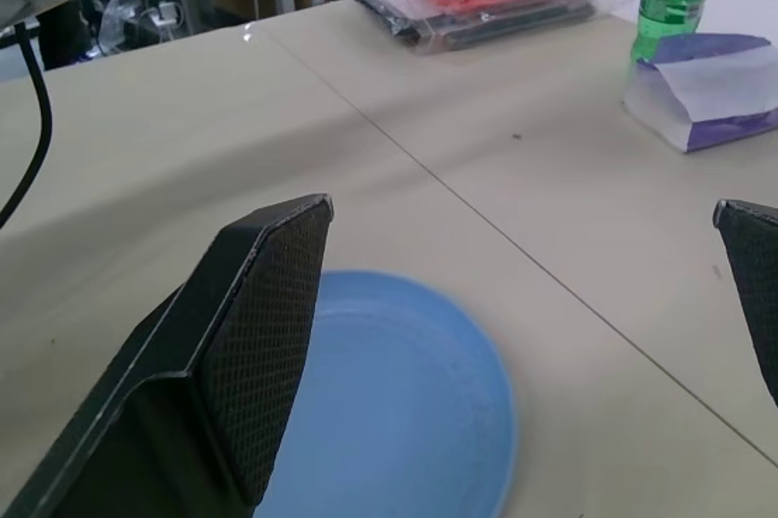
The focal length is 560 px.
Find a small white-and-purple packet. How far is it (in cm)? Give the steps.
Pixel: (711, 87)
Edge pixels: (699, 33), (727, 141)
Apparent size = sqrt((727 - 699)**2 + (141 - 33)**2) = 112 px
Physical size ~ 11.1 cm
Depth = focal length * physical size / apparent size = 560 * 11.1 / 112 = 55.5 cm
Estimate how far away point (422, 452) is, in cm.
27.9
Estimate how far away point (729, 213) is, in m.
0.099
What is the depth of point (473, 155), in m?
0.513
